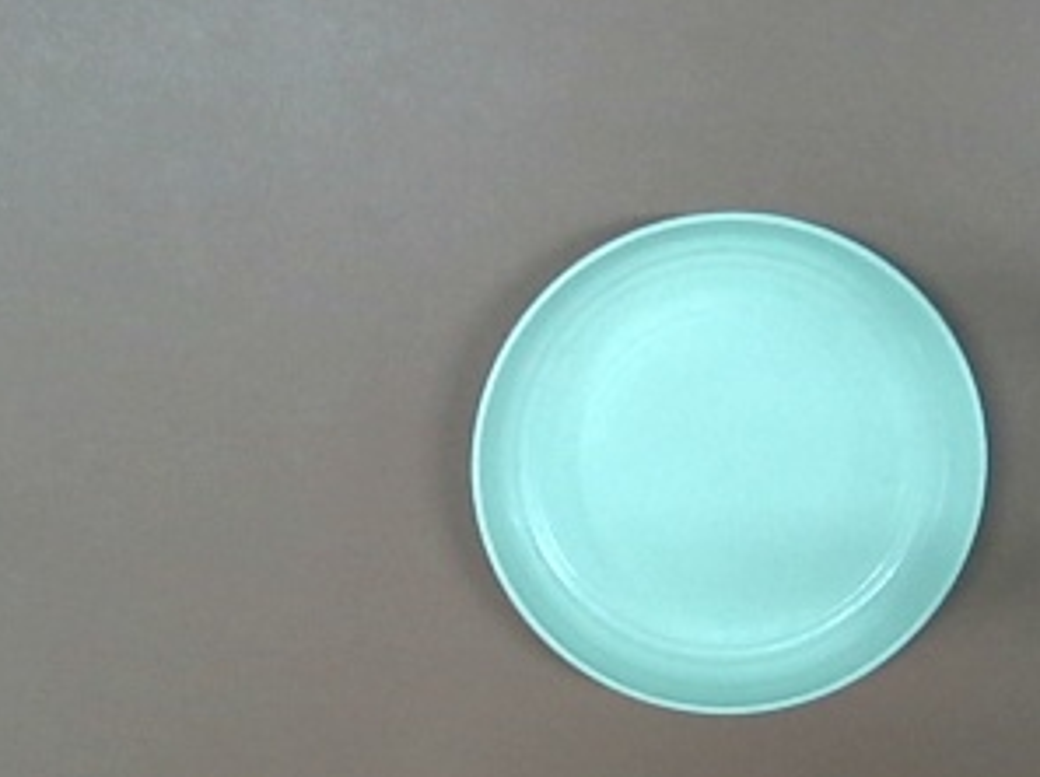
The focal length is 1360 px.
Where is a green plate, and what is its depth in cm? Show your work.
Location: (733, 428)
Opposite edges: (474, 463), (985, 463)
Apparent span = 985 − 474 = 511 px
Physical span ≈ 20.0 cm
Distance from the camera = focal length × physical span ÷ apparent span = 1360 × 20.0 ÷ 511 = 53.2 cm
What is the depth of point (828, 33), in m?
0.51
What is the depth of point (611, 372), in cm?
54.4
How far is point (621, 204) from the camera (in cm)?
53.0
